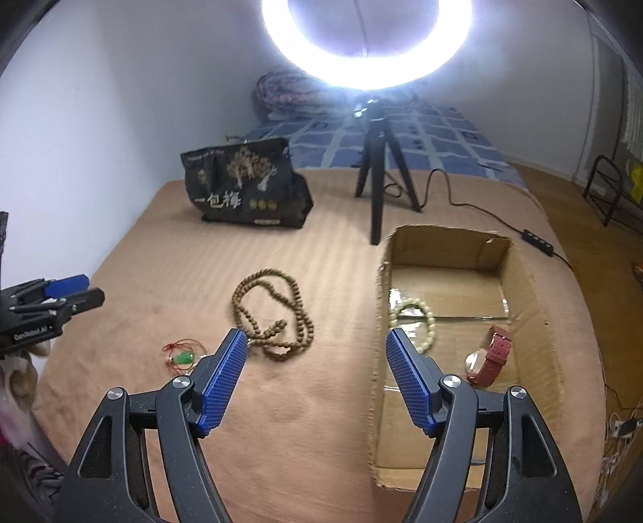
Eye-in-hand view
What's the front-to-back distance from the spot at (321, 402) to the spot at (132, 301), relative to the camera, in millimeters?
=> Depth difference is 127 mm.
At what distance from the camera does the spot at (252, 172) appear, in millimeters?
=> Roughly 363 mm from the viewpoint.
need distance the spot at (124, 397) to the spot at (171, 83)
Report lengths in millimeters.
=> roughly 861 mm
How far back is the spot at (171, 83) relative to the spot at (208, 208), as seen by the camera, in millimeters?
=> Depth difference is 80 mm.
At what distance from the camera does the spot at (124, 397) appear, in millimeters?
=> The depth is 56 mm.
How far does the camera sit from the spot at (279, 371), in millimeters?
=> Roughly 242 mm from the viewpoint.
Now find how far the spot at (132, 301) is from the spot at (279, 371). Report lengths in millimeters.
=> Estimated: 303 mm.
